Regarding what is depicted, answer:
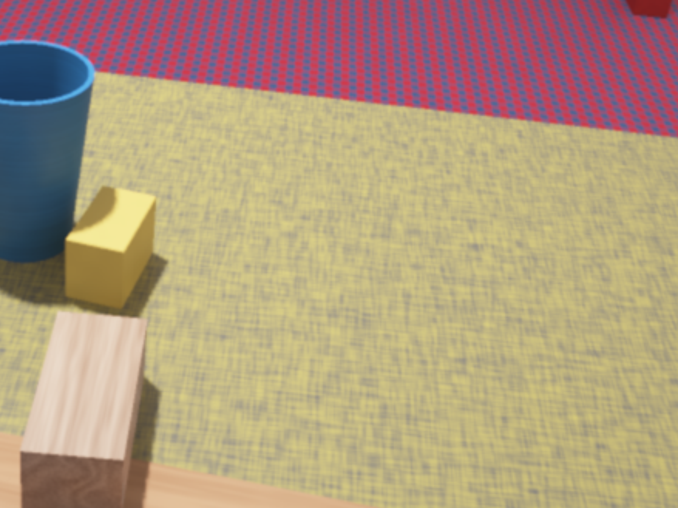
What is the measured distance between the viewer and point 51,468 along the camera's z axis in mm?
522

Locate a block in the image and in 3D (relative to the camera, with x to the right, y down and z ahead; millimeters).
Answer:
[84,416], at (-114, 73, 538)

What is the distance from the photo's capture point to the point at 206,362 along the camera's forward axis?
2.086 feet

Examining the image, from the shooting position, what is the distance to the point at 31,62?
67.6cm

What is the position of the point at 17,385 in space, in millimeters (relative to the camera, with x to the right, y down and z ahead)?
(-162, 66, 602)

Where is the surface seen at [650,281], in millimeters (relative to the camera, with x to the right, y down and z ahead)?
(191, 16, 753)

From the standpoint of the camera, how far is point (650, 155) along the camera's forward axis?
0.887 meters

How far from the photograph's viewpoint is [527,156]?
0.862m

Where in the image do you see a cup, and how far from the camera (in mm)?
[23,142], 628 mm

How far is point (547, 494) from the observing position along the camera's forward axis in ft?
1.941

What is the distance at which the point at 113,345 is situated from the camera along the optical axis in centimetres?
58.0

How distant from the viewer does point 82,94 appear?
24.97 inches
